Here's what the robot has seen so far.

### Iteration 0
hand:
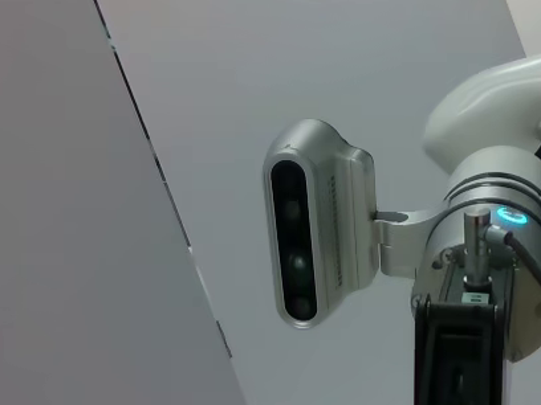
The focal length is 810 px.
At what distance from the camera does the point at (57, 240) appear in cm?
69.9 cm.
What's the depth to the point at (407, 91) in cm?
Roughly 81.8 cm.

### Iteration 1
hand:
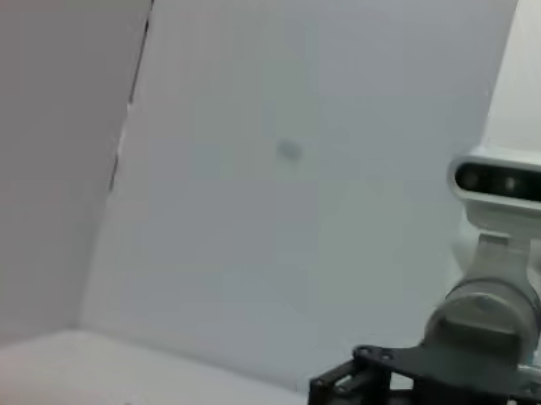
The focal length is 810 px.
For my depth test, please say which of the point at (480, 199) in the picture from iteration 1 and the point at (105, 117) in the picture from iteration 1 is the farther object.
The point at (105, 117) in the picture from iteration 1, I'd say.
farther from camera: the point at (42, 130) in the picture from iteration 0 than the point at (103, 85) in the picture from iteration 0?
nope

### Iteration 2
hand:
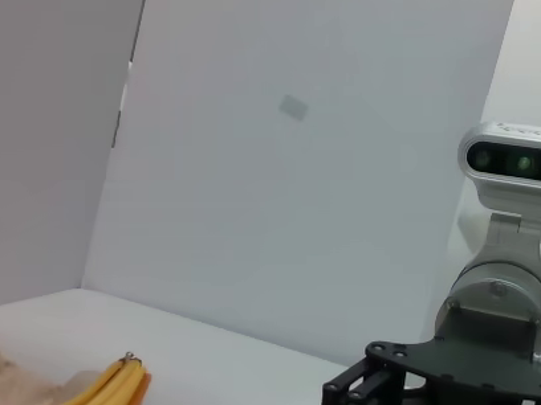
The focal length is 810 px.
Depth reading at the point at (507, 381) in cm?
The depth is 36.2 cm.
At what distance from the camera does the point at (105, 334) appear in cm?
The camera is 81.3 cm from the point at (105, 334).
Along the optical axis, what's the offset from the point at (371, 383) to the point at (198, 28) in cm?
The point at (198, 28) sits 57.2 cm further back.
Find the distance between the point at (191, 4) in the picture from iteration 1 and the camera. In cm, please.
I'd say 95.6 cm.
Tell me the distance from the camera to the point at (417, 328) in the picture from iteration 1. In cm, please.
Its depth is about 88.5 cm.
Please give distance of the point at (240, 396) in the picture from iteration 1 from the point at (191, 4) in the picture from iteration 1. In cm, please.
About 45.1 cm.
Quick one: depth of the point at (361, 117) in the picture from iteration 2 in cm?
About 89.6 cm.
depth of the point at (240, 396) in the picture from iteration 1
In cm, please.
84.6 cm or so.
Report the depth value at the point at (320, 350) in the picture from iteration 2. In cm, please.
Roughly 91.7 cm.
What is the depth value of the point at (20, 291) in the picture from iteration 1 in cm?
That's 85.0 cm.
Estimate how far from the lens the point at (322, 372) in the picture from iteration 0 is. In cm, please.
88.1 cm or so.
